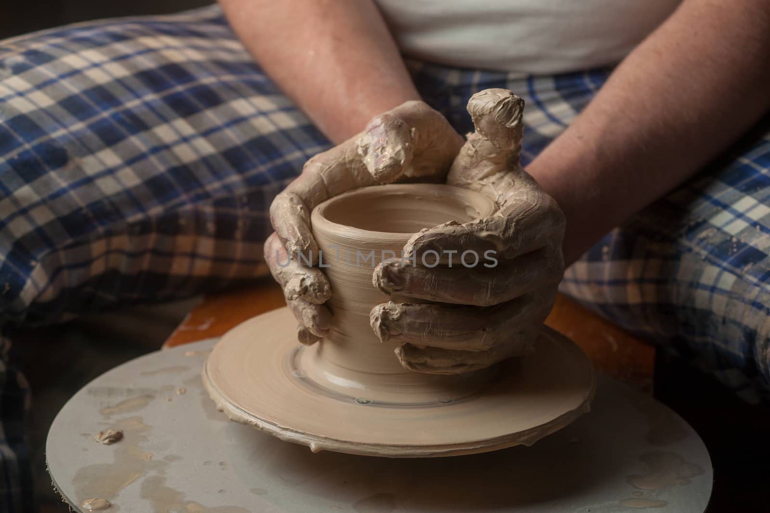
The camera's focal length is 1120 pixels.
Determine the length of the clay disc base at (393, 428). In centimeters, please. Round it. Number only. 20
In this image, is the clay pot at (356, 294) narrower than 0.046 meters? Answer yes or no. No.
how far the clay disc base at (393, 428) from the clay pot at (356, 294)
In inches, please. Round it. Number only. 3
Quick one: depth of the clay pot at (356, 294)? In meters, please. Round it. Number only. 0.59
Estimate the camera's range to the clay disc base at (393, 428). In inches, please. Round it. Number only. 22
